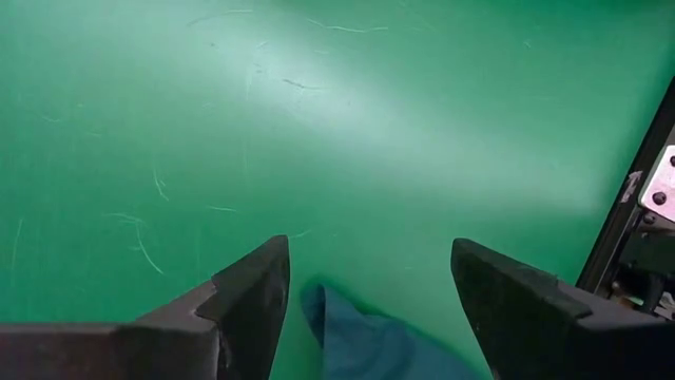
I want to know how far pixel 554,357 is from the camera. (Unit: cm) 6.3 cm.
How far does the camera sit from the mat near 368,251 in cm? 25.7 cm.
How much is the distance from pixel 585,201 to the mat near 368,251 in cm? 18.2 cm.
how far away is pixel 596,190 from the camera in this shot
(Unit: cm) 27.3 cm.
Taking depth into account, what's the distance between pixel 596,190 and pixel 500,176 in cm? 8.3 cm.
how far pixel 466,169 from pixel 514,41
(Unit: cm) 10.6 cm.
